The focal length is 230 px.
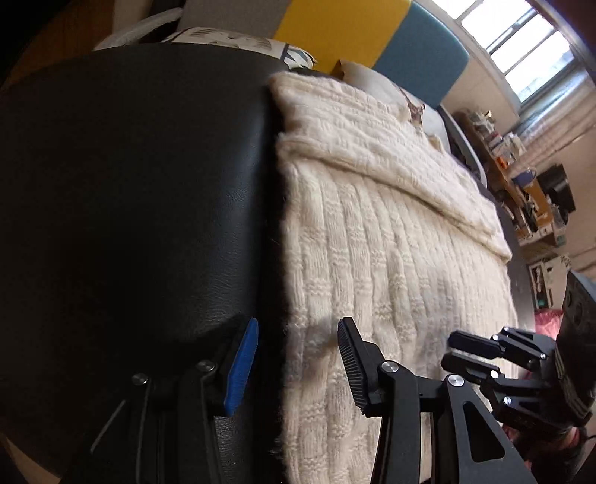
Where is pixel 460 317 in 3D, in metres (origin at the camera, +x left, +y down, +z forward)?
(-0.164, 0.058, 0.183)

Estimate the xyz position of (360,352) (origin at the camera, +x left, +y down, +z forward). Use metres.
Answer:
(-0.027, 0.040, 0.091)

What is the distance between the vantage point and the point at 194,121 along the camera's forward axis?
0.556 feet

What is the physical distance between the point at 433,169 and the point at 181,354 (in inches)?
12.72

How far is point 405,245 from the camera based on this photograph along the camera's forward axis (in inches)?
6.81

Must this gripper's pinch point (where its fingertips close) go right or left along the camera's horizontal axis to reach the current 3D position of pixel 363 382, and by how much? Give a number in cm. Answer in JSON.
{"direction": "right", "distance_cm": 2.5}

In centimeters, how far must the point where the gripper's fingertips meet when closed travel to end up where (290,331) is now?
1.2

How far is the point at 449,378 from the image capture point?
0.07 m

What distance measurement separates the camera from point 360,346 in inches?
3.75

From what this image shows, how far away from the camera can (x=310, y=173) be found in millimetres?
159

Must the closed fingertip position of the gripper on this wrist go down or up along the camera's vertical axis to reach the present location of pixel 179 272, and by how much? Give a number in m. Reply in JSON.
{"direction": "up", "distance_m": 0.027}

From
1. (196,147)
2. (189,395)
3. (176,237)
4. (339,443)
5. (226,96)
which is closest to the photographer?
(189,395)

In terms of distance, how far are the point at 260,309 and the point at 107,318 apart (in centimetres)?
9.6

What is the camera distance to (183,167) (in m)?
0.15

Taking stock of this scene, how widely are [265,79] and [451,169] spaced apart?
31.7 cm

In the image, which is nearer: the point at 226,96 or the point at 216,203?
the point at 216,203

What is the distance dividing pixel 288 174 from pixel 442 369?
0.20 m

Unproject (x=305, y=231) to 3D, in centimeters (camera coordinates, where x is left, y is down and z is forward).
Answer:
(-0.5, -1.8, 14.3)

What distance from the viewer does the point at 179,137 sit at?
0.518ft

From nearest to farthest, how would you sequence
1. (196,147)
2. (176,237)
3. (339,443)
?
(339,443) → (176,237) → (196,147)

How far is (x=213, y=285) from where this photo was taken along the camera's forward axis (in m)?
0.13

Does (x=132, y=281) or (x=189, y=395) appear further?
(x=132, y=281)

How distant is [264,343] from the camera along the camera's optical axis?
12.3 centimetres

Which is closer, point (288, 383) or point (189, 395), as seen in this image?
point (189, 395)

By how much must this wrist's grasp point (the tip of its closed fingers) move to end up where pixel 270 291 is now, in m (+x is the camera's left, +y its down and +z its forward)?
(0.016, -0.016, 0.003)

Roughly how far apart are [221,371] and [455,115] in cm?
167.4

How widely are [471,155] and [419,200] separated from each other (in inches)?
29.58
